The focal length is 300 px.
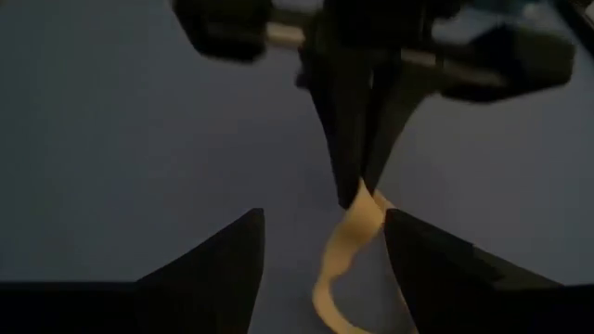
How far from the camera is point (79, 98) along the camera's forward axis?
23.2 centimetres

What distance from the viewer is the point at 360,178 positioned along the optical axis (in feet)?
0.497

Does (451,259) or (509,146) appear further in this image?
(509,146)

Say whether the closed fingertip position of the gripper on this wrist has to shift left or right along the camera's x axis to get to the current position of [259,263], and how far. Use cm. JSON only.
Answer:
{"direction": "left", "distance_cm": 2.3}

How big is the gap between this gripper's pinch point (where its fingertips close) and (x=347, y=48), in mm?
76

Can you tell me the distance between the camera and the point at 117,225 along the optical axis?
19.0 cm

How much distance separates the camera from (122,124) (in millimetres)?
228

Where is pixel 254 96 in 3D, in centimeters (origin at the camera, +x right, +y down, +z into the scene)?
(-4.0, -6.4, 26.9)

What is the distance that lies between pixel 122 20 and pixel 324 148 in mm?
226

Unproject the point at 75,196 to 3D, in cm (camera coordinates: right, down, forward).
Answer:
(-14.5, 1.8, 19.4)

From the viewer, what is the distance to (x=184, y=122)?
0.789 ft

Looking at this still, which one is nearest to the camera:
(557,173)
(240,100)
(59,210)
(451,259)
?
(451,259)

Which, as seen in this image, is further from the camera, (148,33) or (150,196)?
(148,33)

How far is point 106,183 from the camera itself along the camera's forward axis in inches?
7.96

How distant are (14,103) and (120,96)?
0.069 m

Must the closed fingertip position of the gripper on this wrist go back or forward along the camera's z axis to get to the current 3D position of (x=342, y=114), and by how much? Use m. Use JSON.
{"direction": "forward", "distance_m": 0.034}

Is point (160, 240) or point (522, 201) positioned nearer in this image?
point (160, 240)

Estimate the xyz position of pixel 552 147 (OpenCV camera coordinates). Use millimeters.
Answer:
(268, -22, 318)

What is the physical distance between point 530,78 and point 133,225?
0.235 meters

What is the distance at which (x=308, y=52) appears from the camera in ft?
0.441

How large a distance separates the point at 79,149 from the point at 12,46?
0.393 feet

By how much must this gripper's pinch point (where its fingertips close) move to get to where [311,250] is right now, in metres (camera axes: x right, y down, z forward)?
(-0.003, 0.038, 0.099)

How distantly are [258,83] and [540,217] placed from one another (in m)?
0.280

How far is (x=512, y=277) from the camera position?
0.059m

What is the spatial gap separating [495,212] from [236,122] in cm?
23.3

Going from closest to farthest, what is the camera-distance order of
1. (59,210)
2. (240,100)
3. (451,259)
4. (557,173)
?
(451,259)
(59,210)
(240,100)
(557,173)

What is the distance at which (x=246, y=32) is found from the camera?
145 mm
